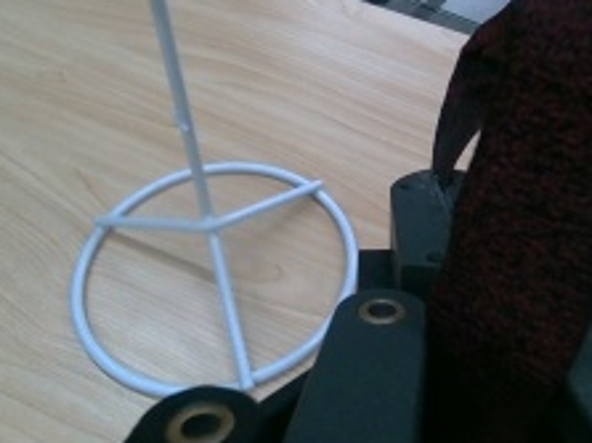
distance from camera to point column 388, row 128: 35.7 centimeters
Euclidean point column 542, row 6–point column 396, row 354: 4.0 centimeters
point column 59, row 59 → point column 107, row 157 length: 11.1 centimeters
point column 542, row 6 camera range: 5.1 centimeters
